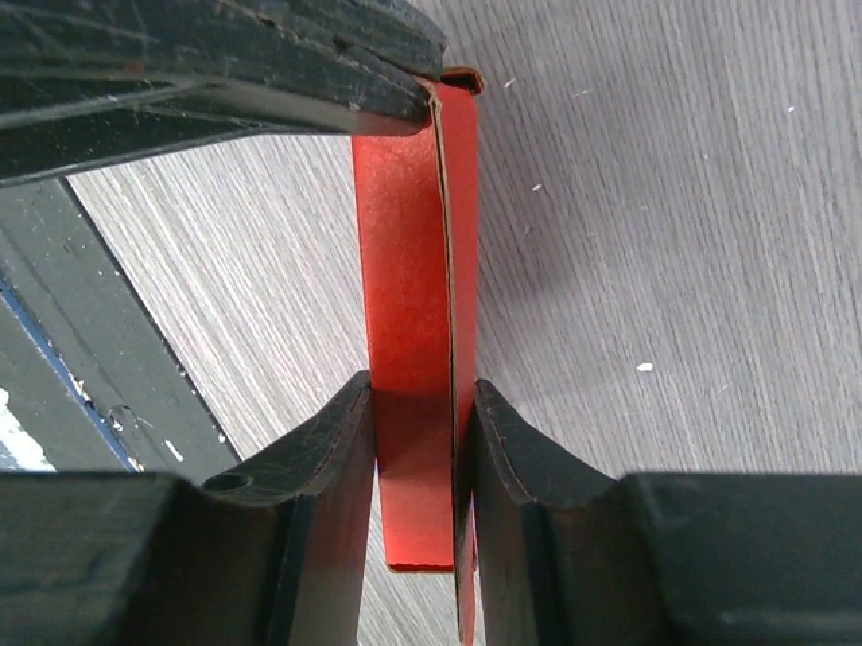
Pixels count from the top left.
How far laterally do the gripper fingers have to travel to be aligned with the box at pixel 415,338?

left 0.001 m

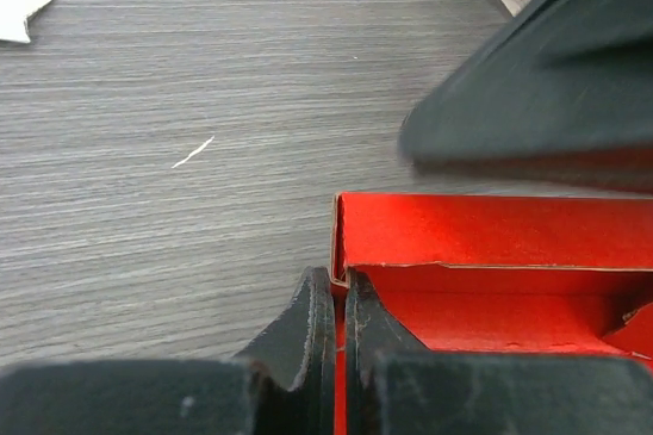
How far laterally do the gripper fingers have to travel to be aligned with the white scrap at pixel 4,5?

left 0.181 m

